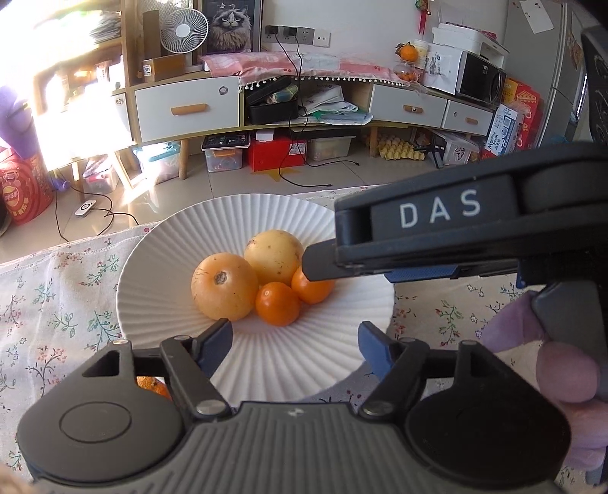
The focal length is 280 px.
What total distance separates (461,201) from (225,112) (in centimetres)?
100.5

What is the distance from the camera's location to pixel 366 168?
3.862 feet

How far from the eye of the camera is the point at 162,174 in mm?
989

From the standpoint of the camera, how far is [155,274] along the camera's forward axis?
0.210 meters

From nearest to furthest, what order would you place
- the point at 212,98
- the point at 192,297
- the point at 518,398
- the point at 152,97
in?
the point at 518,398 < the point at 192,297 < the point at 152,97 < the point at 212,98

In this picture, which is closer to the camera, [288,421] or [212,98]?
[288,421]

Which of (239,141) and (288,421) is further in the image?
(239,141)

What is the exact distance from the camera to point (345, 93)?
42.79 inches

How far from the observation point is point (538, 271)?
0.065m

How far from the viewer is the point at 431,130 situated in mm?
1298

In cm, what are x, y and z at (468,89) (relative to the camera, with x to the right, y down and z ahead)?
(88.6, -87.4, 104.7)

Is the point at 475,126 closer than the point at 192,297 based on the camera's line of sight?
No

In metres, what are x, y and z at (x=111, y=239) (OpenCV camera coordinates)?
(-0.219, -0.025, 0.287)

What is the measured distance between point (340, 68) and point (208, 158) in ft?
2.058

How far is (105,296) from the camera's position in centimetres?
22.9

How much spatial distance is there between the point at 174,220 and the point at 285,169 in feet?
3.032

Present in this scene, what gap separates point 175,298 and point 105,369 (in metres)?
0.135

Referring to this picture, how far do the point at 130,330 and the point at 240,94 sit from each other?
92.9cm

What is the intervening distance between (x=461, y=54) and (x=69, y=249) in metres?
1.597

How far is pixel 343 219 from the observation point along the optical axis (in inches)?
2.98

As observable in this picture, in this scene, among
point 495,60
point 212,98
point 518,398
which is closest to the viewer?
point 518,398

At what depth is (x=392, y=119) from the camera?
3.603 ft

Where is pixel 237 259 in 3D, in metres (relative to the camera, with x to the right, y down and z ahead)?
(-0.042, -0.001, 0.203)
